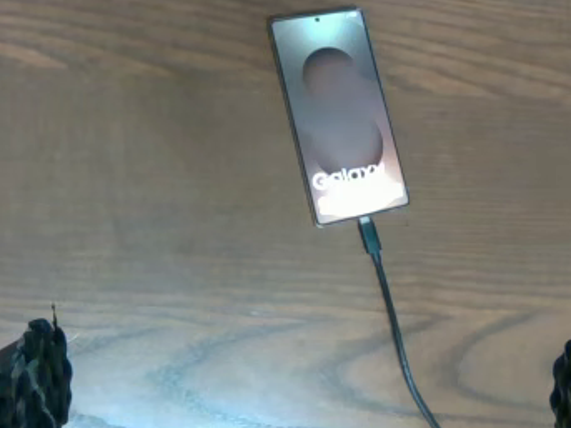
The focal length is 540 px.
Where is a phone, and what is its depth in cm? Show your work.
Location: (322, 45)
Edges: (314, 14), (362, 215)
Size in the image = sqrt((362 - 314)^2 + (215 - 14)^2) = 207 px
True size ≈ 16.1 cm
Distance = focal length * true size / size in the image = 540 * 16.1 / 207 = 42.0 cm
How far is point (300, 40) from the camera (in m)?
0.420
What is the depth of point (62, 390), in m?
0.101
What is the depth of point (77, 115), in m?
0.380
